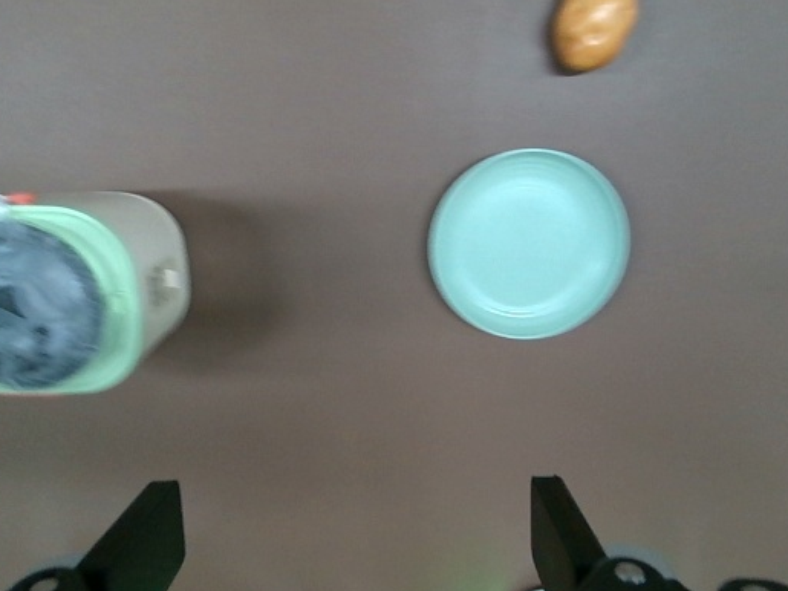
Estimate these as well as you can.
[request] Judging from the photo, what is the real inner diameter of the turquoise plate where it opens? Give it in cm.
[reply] 18.6 cm.
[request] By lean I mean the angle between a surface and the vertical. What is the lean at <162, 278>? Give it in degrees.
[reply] 3 degrees.
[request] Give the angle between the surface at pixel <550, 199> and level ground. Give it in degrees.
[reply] 2 degrees.
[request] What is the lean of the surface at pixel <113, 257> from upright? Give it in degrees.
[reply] 30 degrees.
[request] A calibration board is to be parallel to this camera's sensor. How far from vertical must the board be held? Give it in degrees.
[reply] 74 degrees.
